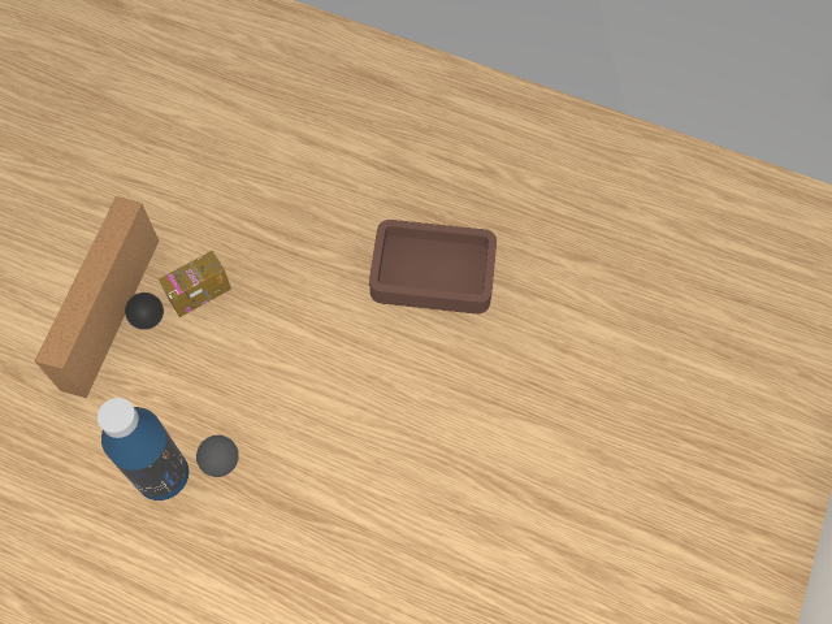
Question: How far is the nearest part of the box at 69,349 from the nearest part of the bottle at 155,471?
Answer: 8.9 cm.

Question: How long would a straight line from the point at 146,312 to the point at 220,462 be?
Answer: 17.9 cm.

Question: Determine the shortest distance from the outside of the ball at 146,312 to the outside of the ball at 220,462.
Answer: 13.9 cm.

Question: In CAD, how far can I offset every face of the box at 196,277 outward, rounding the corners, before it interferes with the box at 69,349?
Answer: 3.6 cm.

